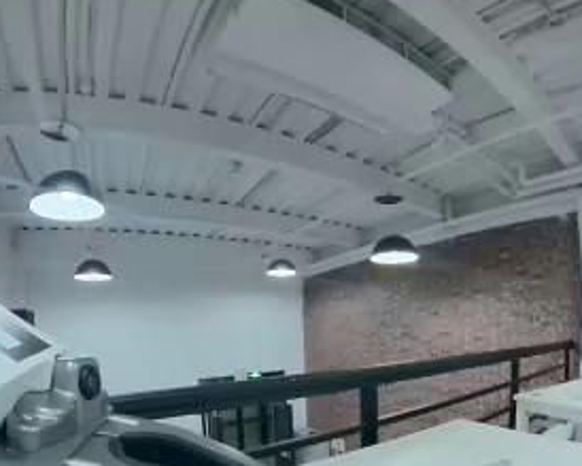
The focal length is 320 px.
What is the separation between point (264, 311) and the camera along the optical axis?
6.78m

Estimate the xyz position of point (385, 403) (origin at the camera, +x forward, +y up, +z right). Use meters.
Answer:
(4.814, -2.865, 1.631)

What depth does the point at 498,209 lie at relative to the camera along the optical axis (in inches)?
143.45

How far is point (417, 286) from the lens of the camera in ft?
15.70

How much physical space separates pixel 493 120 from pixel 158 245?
5.59 m

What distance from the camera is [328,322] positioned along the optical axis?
22.065 feet

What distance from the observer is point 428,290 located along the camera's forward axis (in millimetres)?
4567

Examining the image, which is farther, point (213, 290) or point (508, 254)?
point (213, 290)

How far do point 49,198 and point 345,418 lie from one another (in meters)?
6.04

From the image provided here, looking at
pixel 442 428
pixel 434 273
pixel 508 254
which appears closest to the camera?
pixel 442 428

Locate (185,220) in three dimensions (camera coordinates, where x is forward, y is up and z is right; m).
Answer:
(4.753, 0.222, -1.505)

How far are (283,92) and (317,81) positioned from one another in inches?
9.72

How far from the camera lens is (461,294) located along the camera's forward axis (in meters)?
4.03

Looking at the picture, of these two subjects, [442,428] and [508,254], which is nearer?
[442,428]

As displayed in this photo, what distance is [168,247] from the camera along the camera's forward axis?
6.17 m

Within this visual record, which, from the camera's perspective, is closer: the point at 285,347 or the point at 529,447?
the point at 529,447

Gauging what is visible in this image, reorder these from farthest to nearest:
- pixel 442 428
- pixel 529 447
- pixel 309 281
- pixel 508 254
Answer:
pixel 309 281 → pixel 508 254 → pixel 442 428 → pixel 529 447

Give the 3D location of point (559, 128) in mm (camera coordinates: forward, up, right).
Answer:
(2415, 1113, 2282)

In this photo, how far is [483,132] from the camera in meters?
2.89

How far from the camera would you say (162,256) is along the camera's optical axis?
6.08 meters

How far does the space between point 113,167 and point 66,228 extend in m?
2.54

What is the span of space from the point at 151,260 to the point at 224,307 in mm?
1655

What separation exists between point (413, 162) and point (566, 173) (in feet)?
5.32
